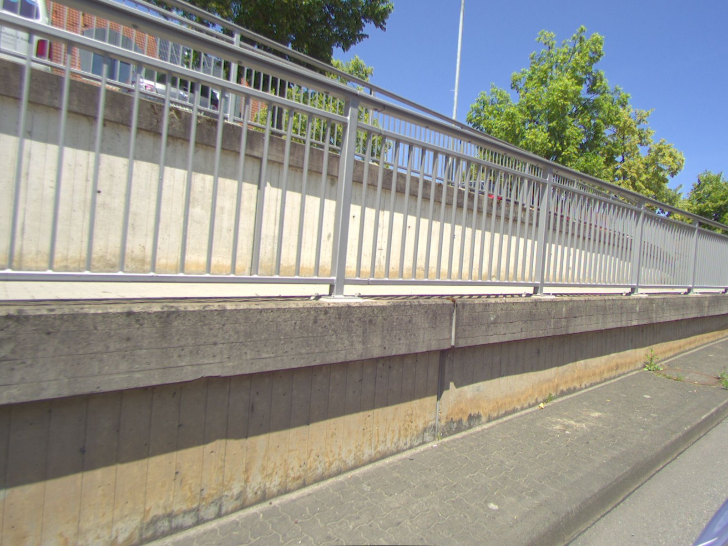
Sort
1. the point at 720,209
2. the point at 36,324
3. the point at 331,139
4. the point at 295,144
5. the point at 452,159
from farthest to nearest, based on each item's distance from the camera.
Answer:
1. the point at 720,209
2. the point at 452,159
3. the point at 331,139
4. the point at 295,144
5. the point at 36,324

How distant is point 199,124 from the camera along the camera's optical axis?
7.60 ft

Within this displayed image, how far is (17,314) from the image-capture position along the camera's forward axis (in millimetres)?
1780

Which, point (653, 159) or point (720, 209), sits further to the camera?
point (720, 209)

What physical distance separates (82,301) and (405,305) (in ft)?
5.94

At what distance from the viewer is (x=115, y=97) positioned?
2.06 metres

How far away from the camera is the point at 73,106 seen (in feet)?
6.64

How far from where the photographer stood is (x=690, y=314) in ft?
22.1

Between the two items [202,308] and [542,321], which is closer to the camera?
[202,308]

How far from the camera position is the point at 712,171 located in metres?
34.4

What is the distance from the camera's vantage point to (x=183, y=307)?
2.14 m

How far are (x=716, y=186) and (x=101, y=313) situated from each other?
140 ft

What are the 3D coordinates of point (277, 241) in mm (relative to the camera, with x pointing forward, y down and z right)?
(6494, -428, -1217)

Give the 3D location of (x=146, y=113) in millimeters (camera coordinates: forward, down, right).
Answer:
(2166, -720, -1017)

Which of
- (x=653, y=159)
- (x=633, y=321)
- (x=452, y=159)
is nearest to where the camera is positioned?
(x=452, y=159)

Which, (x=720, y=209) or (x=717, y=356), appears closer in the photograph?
(x=717, y=356)

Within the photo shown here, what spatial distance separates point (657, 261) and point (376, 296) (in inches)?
204

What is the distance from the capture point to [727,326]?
27.7ft

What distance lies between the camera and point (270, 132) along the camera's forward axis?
8.36 ft

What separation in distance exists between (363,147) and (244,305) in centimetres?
123

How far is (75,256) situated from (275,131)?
3.69 m

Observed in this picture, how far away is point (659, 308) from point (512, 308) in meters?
3.50

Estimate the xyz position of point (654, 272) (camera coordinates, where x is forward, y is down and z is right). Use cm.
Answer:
(626, -1, 415)
